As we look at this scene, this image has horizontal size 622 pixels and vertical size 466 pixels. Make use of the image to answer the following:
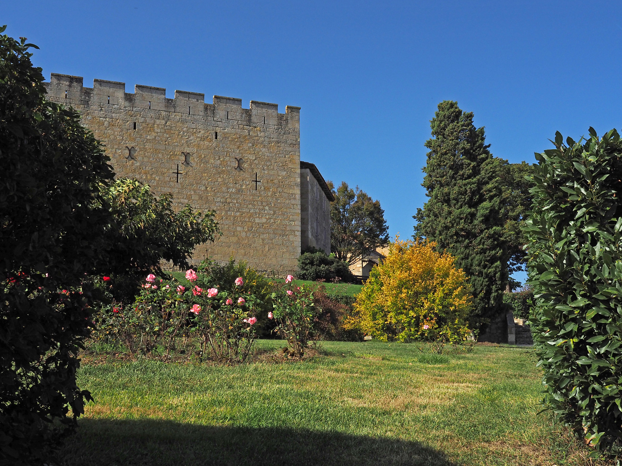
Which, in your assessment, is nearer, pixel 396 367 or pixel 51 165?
pixel 51 165

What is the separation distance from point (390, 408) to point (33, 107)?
13.5 ft

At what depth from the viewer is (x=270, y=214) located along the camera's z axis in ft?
74.3

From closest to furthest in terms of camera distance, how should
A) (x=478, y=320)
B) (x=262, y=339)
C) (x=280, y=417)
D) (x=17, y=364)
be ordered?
(x=17, y=364)
(x=280, y=417)
(x=262, y=339)
(x=478, y=320)

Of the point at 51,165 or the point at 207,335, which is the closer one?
the point at 51,165

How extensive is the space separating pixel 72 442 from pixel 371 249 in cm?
3994

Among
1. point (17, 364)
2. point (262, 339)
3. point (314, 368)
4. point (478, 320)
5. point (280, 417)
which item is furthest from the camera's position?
point (478, 320)

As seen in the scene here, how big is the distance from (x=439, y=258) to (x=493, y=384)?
898 centimetres

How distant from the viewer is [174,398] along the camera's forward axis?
5198mm

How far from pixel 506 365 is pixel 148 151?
17255 millimetres

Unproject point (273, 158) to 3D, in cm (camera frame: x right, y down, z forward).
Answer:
(-170, -337, 2302)

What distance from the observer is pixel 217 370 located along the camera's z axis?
270 inches

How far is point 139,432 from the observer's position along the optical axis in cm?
401

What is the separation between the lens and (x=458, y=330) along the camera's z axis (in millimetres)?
13531

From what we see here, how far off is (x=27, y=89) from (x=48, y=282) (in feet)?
3.59

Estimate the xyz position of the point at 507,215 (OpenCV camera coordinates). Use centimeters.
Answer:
(1153, -100, 3002)

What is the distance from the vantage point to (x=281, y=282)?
18.2 m

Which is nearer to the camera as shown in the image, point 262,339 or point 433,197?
point 262,339

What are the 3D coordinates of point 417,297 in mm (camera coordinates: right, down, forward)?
(2959, 1788, 14176)

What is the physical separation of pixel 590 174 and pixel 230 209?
64.0 ft

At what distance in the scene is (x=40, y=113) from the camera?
119 inches

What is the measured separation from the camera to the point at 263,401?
17.1 feet

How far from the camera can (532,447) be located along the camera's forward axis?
13.3ft
